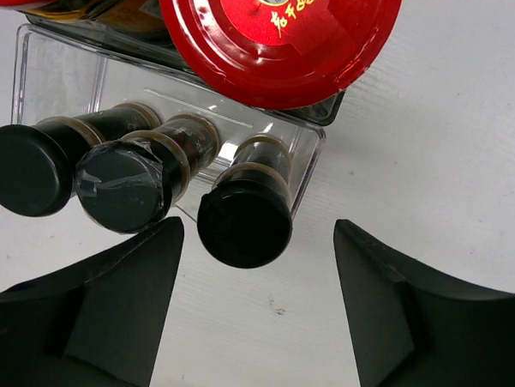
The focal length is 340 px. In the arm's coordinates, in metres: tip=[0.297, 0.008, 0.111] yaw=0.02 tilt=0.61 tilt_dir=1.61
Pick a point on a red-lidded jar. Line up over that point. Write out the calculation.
Red-lidded jar: at (278, 27)
Going straight down, the gripper lands at: (258, 224)
Gap right in the picture ≈ 0.008 m
Gap up in the picture ≈ 0.074 m
Picture right, in the arm's axes = (cos(yaw), sin(yaw)) = (cos(0.02), sin(0.02)) = (1.000, 0.020)
Picture up, in the arm's axes = (-sin(yaw), cos(yaw)) = (-0.020, 1.000)
Move = gap right × picture right + gap up × picture up = 0.008 × (1.000, 0.020) + 0.074 × (-0.020, 1.000) = (0.007, 0.074) m
Goal = tip + move = (0.297, 0.008) + (0.007, 0.074) = (0.304, 0.082) m
Distance to move = √(0.007² + 0.074²) = 0.074 m
Lined up before moving (within 0.02 m)? 0.074 ≥ 0.02, so no
